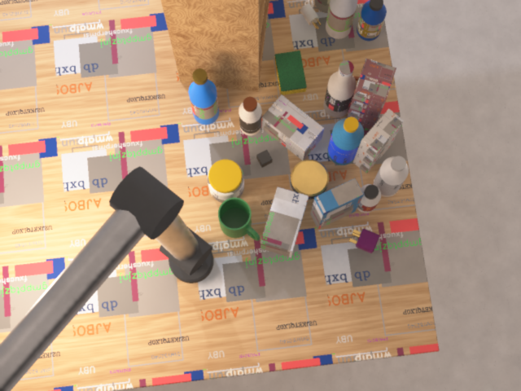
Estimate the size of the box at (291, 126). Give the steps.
Real size: about 13.2 cm
Endpoints: (269, 109), (315, 146)
Size in the image = sqrt((315 - 269)^2 + (146 - 109)^2) = 59 px
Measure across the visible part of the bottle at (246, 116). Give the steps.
Real size: about 4.6 cm
Endpoints: (239, 116), (260, 116)
Size in the image = 260 - 239 = 21 px
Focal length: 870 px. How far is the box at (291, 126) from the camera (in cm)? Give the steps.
Depth = focal length * real size / size in the image = 870 * 13.2 / 59 = 194.6 cm
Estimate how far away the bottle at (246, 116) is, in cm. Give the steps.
Depth = focal length * real size / size in the image = 870 * 4.6 / 21 = 190.6 cm
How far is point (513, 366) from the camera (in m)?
2.567
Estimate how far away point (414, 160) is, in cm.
271.5
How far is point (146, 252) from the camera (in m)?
1.915
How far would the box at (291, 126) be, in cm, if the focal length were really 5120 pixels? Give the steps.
Depth = focal length * real size / size in the image = 5120 * 13.2 / 59 = 1145.5 cm
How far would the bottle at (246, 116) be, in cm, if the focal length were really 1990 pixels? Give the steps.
Depth = focal length * real size / size in the image = 1990 * 4.6 / 21 = 435.9 cm
